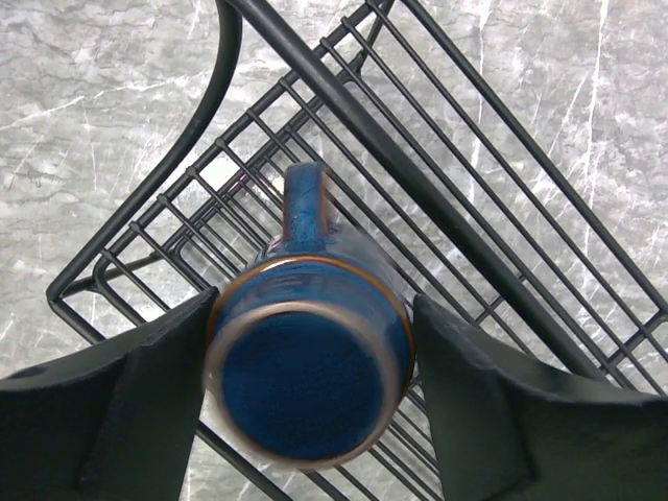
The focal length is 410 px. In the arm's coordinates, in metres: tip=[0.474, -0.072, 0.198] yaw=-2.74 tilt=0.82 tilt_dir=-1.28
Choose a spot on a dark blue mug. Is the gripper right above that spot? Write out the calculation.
Dark blue mug: at (311, 354)
Spot straight below the gripper: (316, 301)
Offset right in the picture: about -0.005 m
Offset up in the picture: about -0.006 m
Picture right, in the arm's axes = (cos(yaw), sin(yaw)) = (cos(-2.74), sin(-2.74)) = (-0.920, -0.391)
Picture up, in the arm's axes = (-sin(yaw), cos(yaw)) = (0.391, -0.920)
Move = offset right * picture right + offset up * picture up = -0.005 * (-0.920, -0.391) + (-0.006) * (0.391, -0.920) = (0.002, 0.007) m
Target = tip + move = (0.474, -0.072) + (0.002, 0.007) = (0.476, -0.065) m
Distance to move = sqrt(0.002^2 + 0.007^2) = 0.007 m
Lined up (within 0.02 m)? 0.007 < 0.02, so yes
